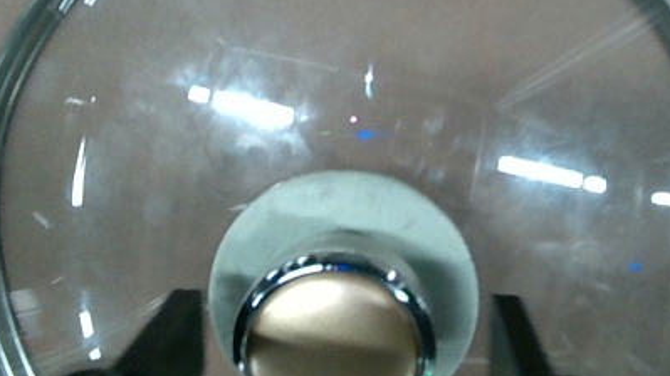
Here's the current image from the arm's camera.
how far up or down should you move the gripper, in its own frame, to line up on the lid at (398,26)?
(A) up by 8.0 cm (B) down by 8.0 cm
(A)
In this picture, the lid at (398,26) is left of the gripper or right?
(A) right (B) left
(A)
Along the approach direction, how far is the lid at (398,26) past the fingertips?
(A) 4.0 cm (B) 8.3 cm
(A)
